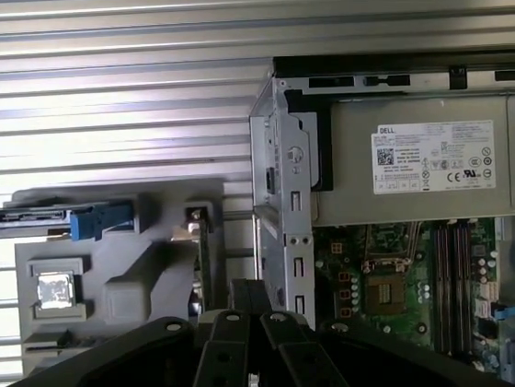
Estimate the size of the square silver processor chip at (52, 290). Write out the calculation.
Physical size ≈ 3.5 cm
Edges: (38, 291), (73, 289)
Size in the image = √((73 − 38)² + (291 − 289)²) = 35 px
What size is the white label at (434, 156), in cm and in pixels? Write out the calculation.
Physical size ≈ 7.7 cm
Edges: (372, 160), (494, 154)
Size in the image = √((494 − 372)² + (160 − 154)²) = 122 px
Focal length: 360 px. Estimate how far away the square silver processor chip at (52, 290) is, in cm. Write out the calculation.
Distance = focal length × physical size / size in the image = 360 × 3.5 / 35 = 36.0 cm
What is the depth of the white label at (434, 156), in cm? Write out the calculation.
Distance = focal length × physical size / size in the image = 360 × 7.7 / 122 = 22.7 cm
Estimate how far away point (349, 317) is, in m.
0.36
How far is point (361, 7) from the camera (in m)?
0.38
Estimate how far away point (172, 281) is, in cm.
37.4
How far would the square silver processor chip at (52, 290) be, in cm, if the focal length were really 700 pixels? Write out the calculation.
Distance = focal length × physical size / size in the image = 700 × 3.5 / 35 = 70.0 cm
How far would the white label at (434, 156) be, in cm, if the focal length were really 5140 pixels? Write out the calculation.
Distance = focal length × physical size / size in the image = 5140 × 7.7 / 122 = 324.4 cm
